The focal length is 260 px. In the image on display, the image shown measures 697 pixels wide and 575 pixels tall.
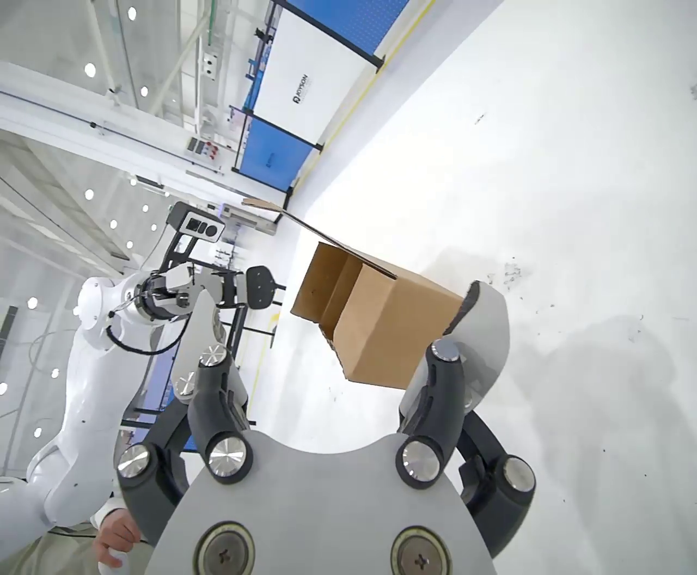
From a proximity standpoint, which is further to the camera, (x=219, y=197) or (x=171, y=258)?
(x=219, y=197)

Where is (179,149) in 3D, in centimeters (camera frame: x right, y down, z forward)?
(-218.7, -194.9, 360.7)

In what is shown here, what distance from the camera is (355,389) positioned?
0.304 m

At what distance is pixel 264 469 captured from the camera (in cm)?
5.8

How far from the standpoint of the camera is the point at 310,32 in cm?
239.0

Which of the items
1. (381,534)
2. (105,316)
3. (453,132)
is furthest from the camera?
(105,316)

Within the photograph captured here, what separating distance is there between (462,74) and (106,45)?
4.953 meters

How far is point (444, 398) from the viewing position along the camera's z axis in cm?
6.8

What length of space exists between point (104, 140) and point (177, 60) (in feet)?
6.006

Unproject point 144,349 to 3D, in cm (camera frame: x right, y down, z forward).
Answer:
(-26.9, 8.7, 37.0)

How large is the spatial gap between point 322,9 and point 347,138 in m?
1.142

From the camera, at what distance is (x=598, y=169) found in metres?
0.138

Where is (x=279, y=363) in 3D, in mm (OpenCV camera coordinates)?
(-121, 166, 575)

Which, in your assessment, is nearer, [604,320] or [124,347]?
[604,320]

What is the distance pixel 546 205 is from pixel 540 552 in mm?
194

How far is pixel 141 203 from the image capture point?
14.782ft

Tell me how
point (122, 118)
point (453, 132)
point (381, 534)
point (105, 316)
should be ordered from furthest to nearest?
point (122, 118)
point (105, 316)
point (453, 132)
point (381, 534)

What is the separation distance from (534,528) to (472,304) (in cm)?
13.4

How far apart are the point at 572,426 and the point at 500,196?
160mm

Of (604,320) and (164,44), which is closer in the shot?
(604,320)

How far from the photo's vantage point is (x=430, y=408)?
0.067 metres

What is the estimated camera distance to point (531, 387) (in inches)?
5.69

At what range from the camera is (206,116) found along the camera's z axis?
4.264 meters
